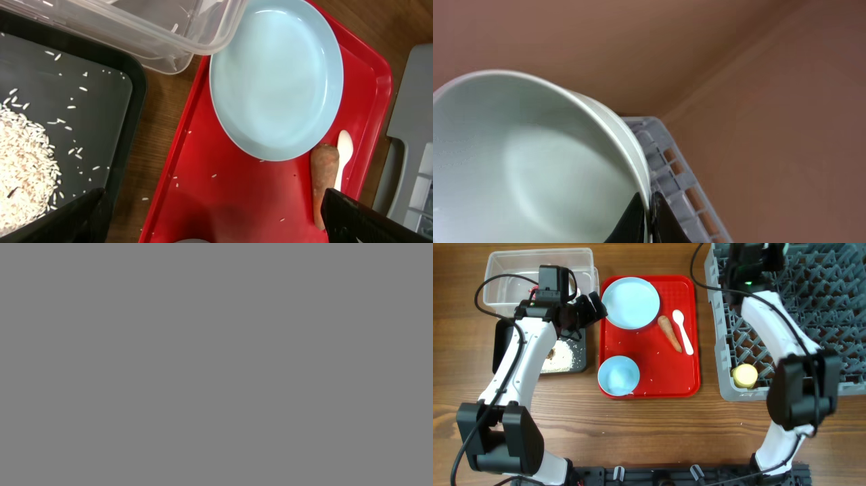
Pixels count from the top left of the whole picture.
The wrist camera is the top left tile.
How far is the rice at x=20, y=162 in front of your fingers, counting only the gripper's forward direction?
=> 7.3 cm along the approach axis.
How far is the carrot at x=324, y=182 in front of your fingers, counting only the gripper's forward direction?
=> 14.8 cm along the approach axis.
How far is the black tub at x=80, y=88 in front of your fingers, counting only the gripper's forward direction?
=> 11.2 cm along the approach axis.
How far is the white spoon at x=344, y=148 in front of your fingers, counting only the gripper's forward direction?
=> 20.0 cm along the approach axis.
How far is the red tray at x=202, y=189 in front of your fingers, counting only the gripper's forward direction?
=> 11.5 cm along the approach axis.
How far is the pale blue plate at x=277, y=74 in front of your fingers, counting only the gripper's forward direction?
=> 19.3 cm along the approach axis.
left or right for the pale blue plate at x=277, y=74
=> Right for the pale blue plate at x=277, y=74.
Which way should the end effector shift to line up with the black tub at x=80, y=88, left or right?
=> From what I can see, left.
